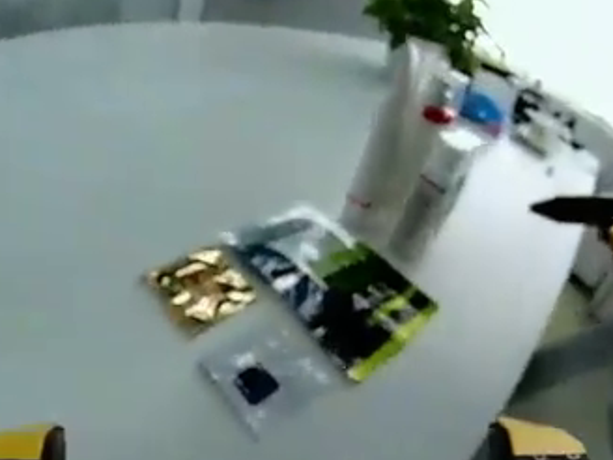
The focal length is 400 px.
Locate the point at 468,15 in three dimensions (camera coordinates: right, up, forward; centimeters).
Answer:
(44.1, 57.1, 88.6)

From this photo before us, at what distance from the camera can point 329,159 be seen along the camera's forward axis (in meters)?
0.484

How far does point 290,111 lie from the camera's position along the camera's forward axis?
0.591 meters

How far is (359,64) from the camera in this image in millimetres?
1063

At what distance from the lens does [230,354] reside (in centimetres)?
23.5

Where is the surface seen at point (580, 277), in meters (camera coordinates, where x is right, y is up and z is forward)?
(1.594, -0.236, 1.886)

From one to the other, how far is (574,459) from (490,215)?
0.478m

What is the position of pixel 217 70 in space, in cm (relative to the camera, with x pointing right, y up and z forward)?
(-15.8, 30.0, 68.4)

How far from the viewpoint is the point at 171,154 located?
0.404 meters

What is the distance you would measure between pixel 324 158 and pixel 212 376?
331mm

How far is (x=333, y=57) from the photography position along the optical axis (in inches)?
41.05

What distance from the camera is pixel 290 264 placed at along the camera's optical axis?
310 millimetres

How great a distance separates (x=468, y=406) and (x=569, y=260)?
0.363 meters

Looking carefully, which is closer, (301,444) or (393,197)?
(301,444)

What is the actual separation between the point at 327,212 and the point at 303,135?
177mm

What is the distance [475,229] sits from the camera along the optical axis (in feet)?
1.503

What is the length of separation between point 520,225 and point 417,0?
718mm

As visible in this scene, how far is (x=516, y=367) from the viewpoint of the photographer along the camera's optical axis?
0.957 ft

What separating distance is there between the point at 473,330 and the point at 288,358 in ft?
0.561

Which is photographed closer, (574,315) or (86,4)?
(86,4)

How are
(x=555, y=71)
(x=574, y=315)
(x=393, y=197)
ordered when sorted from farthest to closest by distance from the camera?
(x=555, y=71)
(x=574, y=315)
(x=393, y=197)

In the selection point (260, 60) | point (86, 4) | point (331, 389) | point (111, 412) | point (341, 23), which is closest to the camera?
point (111, 412)
